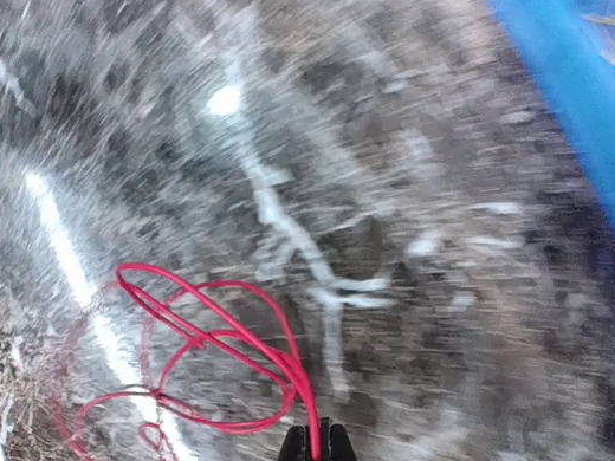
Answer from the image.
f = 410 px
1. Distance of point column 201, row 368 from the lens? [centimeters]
Around 17.1 centimeters.
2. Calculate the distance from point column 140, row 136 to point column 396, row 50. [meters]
Estimated: 0.134 meters.
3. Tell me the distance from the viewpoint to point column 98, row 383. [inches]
Its depth is about 6.7 inches.
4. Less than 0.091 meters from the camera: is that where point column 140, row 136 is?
no
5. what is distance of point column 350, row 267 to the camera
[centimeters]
Point column 350, row 267 sits about 17.5 centimeters away.
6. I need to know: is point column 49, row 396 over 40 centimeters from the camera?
no
